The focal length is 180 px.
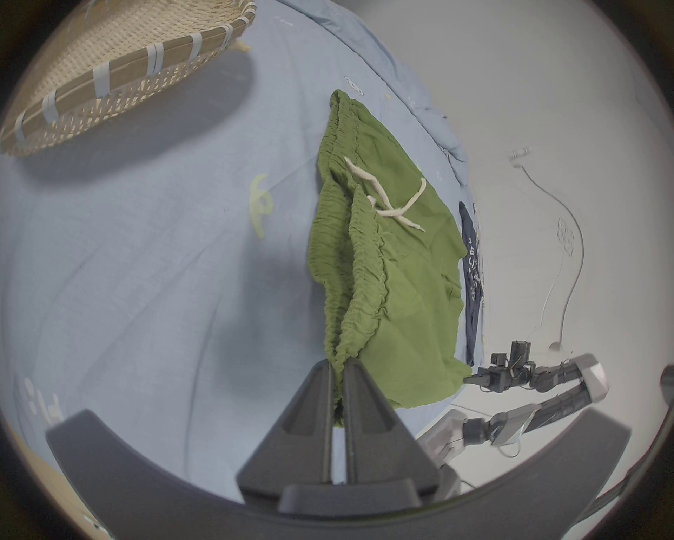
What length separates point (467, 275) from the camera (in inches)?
21.96

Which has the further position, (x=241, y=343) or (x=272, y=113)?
(x=272, y=113)

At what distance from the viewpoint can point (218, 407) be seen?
0.10 metres

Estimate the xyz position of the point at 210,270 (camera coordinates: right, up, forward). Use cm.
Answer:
(-8.6, 0.0, 10.9)

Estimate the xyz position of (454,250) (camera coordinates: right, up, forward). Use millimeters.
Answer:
(327, 55, 448)

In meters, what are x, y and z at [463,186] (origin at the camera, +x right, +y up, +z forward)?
(0.694, 0.455, 0.809)

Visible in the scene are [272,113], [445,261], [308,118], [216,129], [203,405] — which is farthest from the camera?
[445,261]

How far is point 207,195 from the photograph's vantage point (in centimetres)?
10.9

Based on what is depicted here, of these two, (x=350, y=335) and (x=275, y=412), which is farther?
(x=275, y=412)

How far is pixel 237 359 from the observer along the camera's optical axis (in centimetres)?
11.2

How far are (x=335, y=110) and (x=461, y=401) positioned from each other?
0.84 m

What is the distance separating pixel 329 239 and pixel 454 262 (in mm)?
430

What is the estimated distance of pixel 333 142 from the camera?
171 millimetres

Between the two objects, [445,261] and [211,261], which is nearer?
[211,261]

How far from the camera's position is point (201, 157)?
0.10 metres

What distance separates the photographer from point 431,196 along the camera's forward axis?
0.30m

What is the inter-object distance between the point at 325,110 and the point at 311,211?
0.539 ft

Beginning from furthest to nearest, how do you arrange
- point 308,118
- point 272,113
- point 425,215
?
point 425,215 → point 308,118 → point 272,113

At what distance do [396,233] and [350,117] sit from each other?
162 mm

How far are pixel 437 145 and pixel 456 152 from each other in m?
0.14

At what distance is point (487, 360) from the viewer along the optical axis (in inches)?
28.79

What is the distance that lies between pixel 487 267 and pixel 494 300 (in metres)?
0.20

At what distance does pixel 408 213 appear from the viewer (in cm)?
27.1
